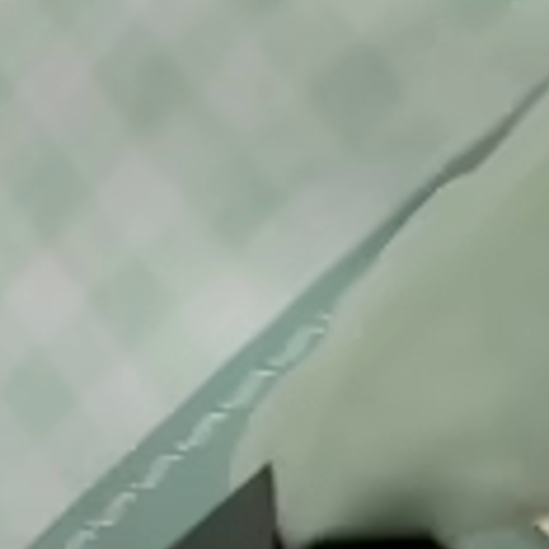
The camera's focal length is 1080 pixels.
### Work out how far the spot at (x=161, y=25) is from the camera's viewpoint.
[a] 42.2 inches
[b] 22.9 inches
[b] 22.9 inches

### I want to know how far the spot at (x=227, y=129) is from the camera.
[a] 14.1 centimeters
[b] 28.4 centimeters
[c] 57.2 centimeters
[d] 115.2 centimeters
[c] 57.2 centimeters

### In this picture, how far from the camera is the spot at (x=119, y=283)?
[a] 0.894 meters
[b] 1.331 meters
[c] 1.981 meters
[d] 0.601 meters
[d] 0.601 meters

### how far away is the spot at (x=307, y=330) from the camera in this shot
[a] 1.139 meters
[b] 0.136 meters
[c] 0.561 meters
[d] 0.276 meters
[c] 0.561 meters

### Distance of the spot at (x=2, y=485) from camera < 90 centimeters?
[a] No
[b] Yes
[b] Yes

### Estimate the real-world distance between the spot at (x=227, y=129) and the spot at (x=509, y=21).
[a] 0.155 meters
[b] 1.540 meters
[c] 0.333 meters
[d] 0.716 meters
[a] 0.155 meters

